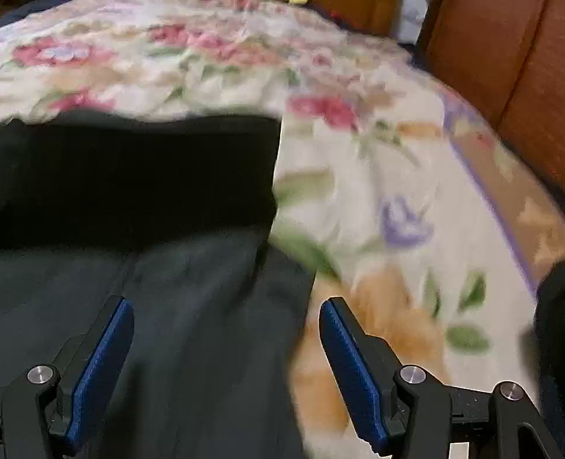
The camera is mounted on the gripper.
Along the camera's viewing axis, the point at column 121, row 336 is 4 inches out.
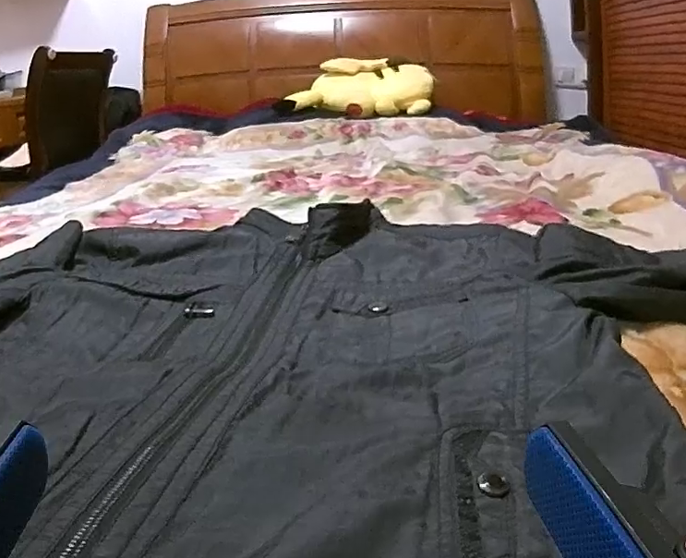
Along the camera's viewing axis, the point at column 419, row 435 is 11 inches out.
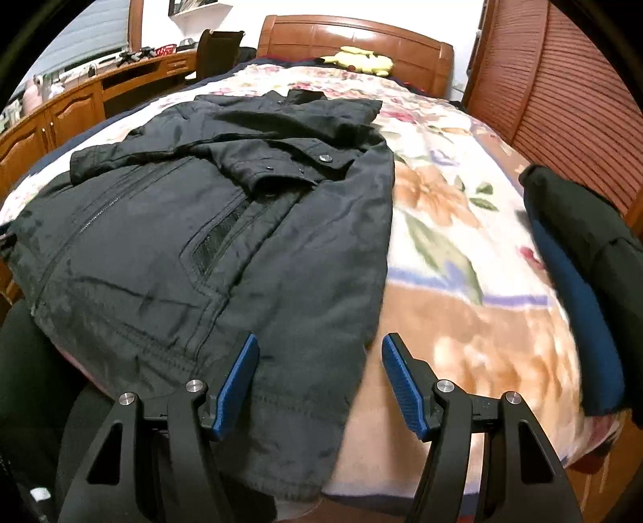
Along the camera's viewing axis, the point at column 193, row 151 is 9 inches out.
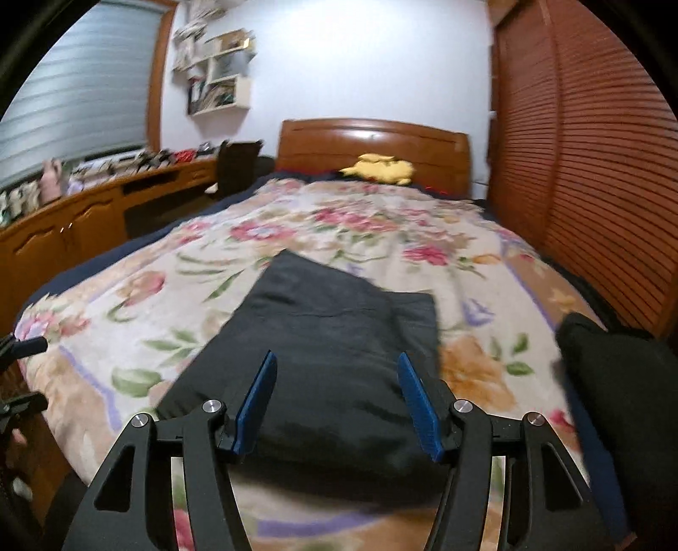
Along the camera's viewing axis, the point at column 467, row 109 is 58 inches out.
